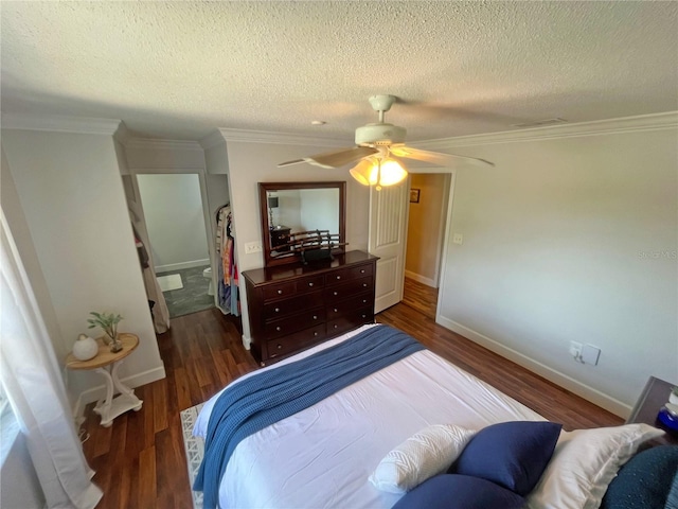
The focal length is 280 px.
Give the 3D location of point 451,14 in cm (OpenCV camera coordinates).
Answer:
(29, -61, 70)

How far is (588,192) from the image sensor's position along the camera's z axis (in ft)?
7.31

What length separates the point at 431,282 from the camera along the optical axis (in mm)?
5031

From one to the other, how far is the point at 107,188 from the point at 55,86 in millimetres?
1042

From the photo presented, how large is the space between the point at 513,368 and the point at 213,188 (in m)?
3.98

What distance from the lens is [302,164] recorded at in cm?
295

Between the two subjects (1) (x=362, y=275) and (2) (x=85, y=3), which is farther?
(1) (x=362, y=275)

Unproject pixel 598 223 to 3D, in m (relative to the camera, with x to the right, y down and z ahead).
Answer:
(2.07, -0.25, 2.21)

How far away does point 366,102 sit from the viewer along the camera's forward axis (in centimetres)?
151

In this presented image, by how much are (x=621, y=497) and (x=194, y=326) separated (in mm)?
3899

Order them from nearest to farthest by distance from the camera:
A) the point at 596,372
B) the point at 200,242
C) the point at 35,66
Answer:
the point at 35,66 → the point at 596,372 → the point at 200,242

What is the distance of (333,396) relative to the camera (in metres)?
1.62

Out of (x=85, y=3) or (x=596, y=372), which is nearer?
(x=85, y=3)

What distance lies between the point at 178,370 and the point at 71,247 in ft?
4.83

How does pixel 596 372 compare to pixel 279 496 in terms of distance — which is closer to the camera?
pixel 279 496

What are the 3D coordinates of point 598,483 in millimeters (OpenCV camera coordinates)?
(932, 821, 994)

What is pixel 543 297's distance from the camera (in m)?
2.61

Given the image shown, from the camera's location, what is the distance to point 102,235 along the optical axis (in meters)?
2.18

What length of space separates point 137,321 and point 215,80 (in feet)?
7.37

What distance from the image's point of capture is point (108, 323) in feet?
7.03

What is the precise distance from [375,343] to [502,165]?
2.14 metres

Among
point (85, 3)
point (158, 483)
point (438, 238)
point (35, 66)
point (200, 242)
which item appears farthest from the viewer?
point (200, 242)

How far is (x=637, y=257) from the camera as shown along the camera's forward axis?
2062mm
